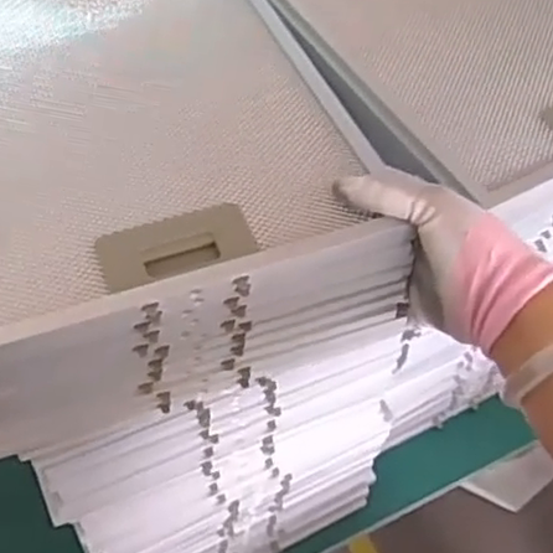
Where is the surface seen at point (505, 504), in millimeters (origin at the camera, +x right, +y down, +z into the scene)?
(434, 432, 1591)

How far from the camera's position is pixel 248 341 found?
1.614 ft

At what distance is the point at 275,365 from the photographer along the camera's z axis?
0.553 metres

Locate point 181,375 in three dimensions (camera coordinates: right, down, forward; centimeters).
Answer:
(-5.7, 5.9, 48.7)

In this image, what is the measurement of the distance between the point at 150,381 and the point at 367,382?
0.238 m

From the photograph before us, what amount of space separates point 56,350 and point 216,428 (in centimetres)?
17.8

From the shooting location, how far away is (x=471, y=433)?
3.046 feet

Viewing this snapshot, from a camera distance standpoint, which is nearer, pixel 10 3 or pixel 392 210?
pixel 392 210

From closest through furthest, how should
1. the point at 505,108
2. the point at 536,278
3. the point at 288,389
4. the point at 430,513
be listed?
the point at 536,278
the point at 288,389
the point at 505,108
the point at 430,513

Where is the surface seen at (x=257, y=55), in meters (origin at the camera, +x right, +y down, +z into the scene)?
(-0.014, -0.156, 0.566)

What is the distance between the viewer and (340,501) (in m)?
0.837

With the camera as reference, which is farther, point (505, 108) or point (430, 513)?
point (430, 513)

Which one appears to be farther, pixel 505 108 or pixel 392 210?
pixel 505 108

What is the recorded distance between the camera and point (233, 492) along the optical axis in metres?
0.685

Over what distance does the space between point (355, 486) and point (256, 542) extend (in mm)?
117

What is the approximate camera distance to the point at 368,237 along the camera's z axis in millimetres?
471

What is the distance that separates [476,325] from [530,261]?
0.151 ft

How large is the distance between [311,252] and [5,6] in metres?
0.304

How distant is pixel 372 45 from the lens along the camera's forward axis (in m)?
0.857

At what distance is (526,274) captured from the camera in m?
0.439

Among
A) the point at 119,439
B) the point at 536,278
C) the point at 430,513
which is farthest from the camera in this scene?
the point at 430,513

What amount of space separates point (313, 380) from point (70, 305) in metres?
0.230

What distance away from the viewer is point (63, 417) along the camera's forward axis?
19.10 inches
